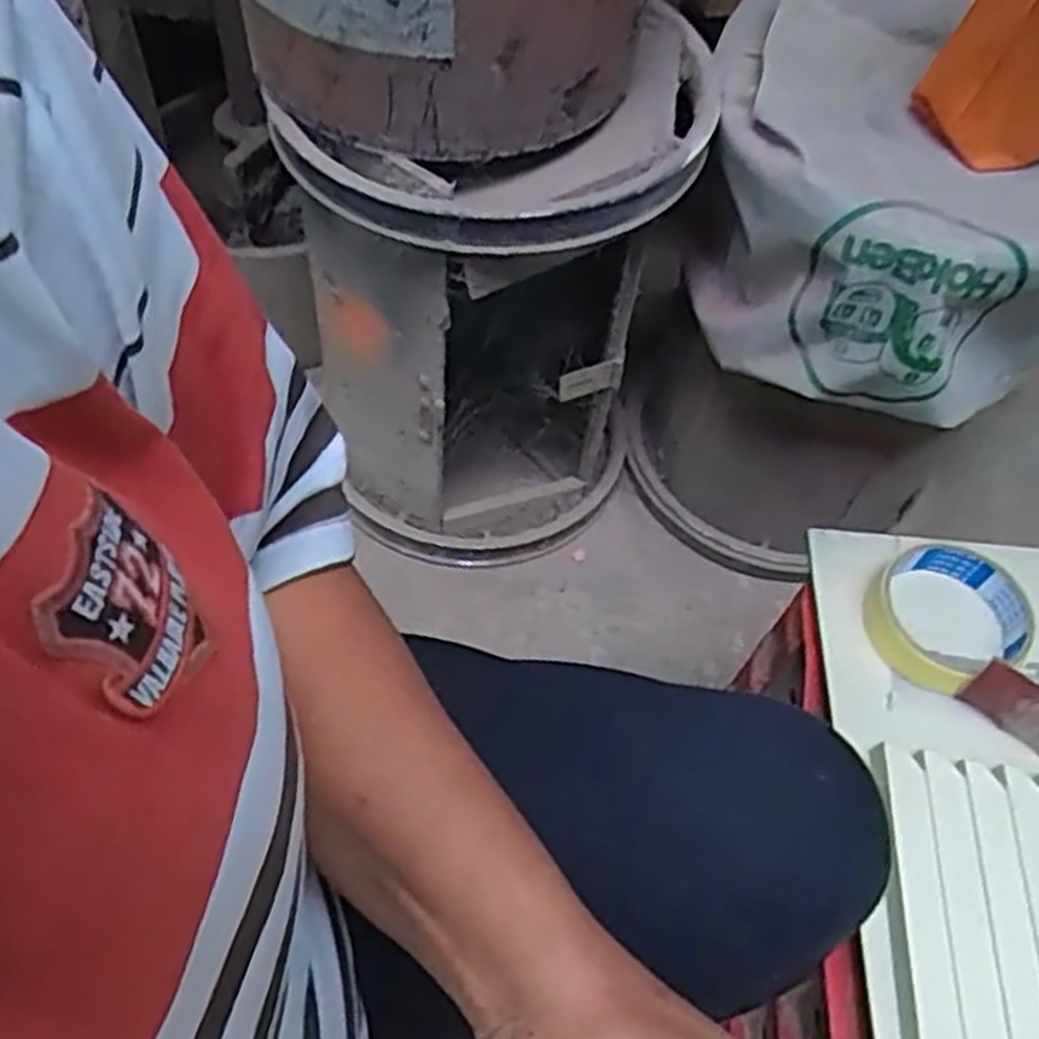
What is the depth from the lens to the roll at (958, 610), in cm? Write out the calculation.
Edges: (861, 616), (1035, 617)
Physical size across the view ≈ 9.6 cm
Size in the image = √((1035 − 861)² + (617 − 616)²) = 174 px
Focal length ≈ 930 px
Distance from the camera = focal length × physical size / size in the image = 930 × 9.6 / 174 = 51.3 cm
